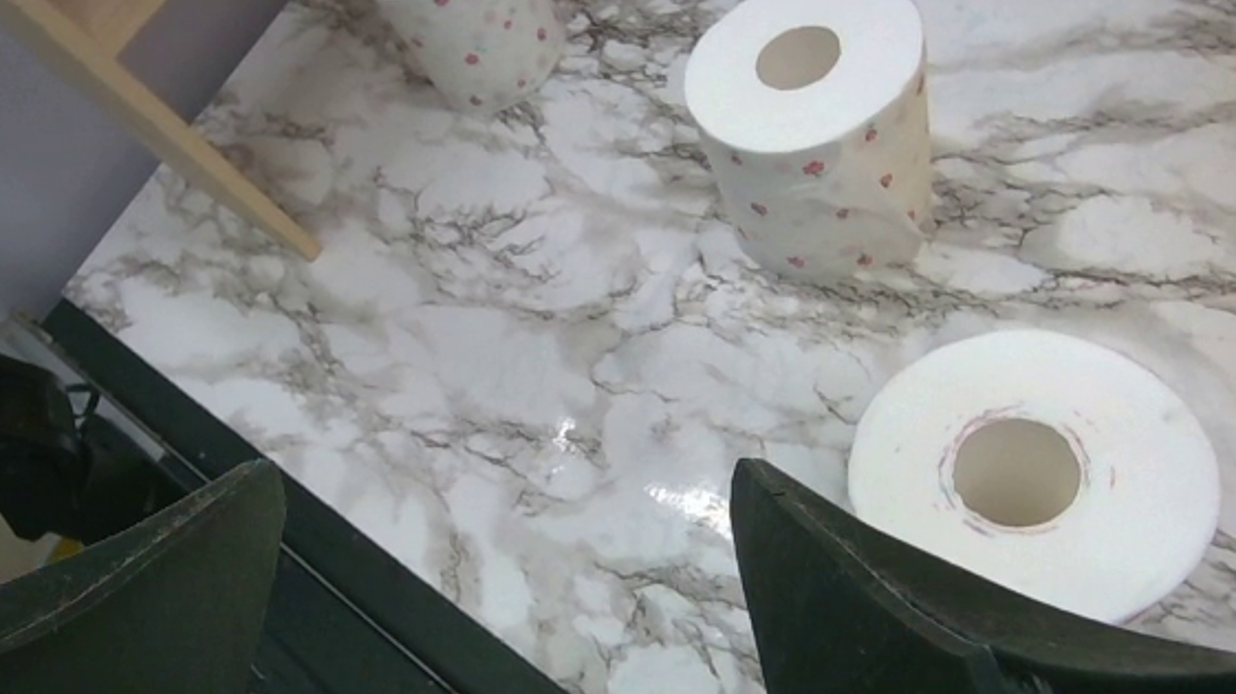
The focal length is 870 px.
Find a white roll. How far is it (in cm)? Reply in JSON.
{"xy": [807, 82], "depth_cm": 41.6}
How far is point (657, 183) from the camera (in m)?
0.546
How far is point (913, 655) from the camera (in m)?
0.078
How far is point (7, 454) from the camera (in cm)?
48.3
